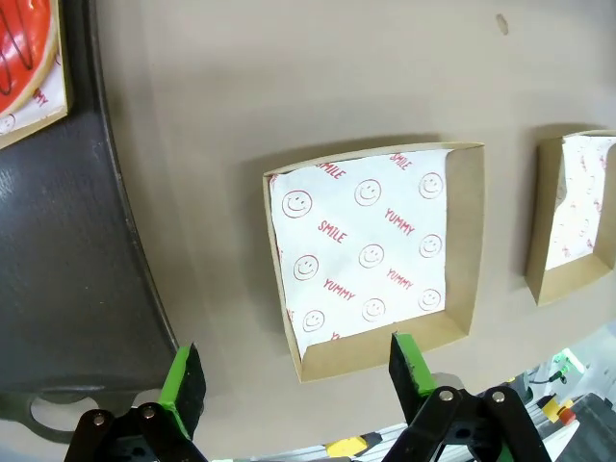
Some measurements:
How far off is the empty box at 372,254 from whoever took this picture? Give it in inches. 9.1 in.
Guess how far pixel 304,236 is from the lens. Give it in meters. About 0.217 m from the camera.
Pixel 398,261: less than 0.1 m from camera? No.
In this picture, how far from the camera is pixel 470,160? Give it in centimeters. About 19.8 cm.
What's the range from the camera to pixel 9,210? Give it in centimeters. The depth is 17.1 cm.
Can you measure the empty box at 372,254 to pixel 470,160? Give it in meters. That's roughly 0.090 m.
